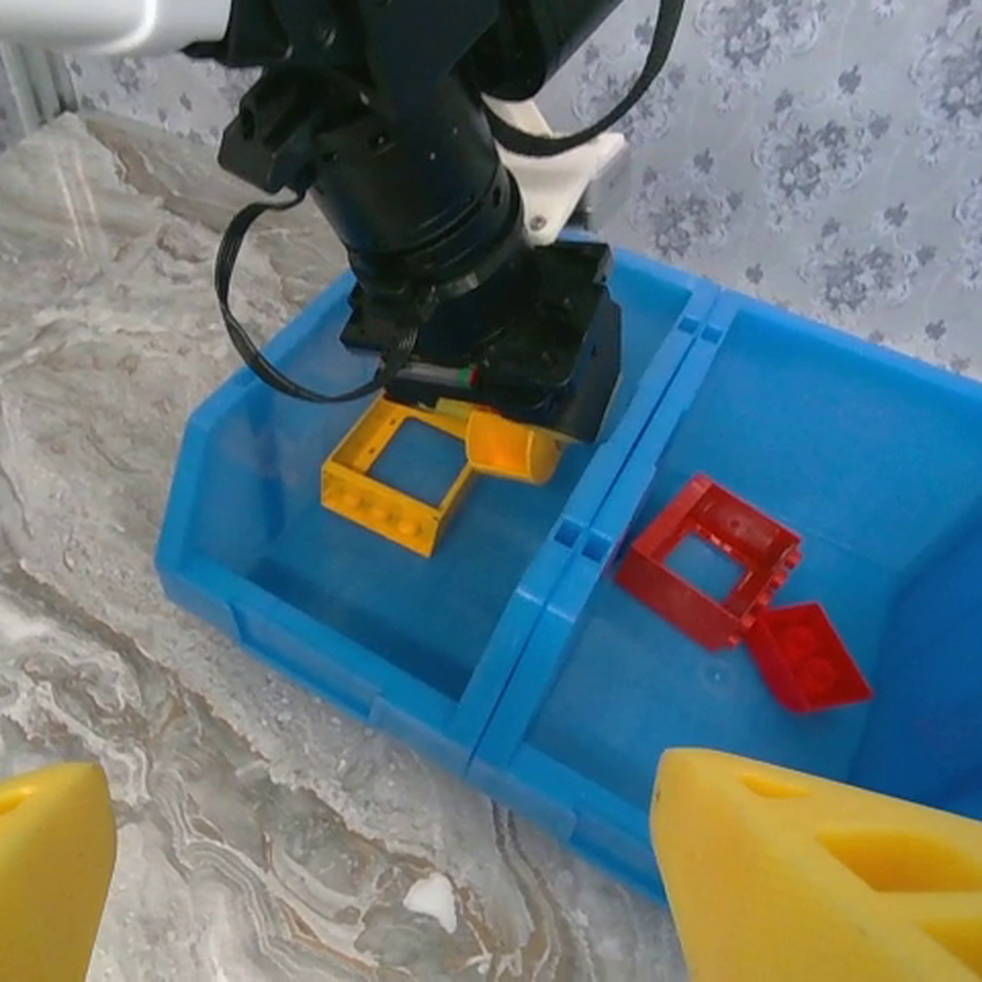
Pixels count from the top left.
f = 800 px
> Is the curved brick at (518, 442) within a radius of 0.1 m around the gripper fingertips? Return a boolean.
False
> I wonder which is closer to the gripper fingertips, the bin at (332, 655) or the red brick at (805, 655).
The bin
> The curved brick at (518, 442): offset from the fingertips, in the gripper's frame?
Right by 0.061 m / down by 0.052 m / forward by 0.242 m
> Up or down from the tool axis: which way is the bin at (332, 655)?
Down
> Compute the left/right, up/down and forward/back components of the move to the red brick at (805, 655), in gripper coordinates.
Right by 0.192 m / down by 0.145 m / forward by 0.218 m
